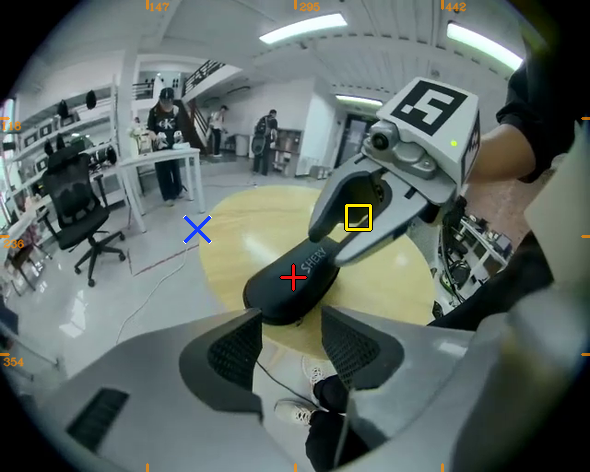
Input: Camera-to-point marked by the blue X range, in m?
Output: ~1.4 m
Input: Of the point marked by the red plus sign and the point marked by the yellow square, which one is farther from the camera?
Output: The point marked by the yellow square
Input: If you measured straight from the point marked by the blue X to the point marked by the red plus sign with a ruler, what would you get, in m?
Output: ~1.6 m
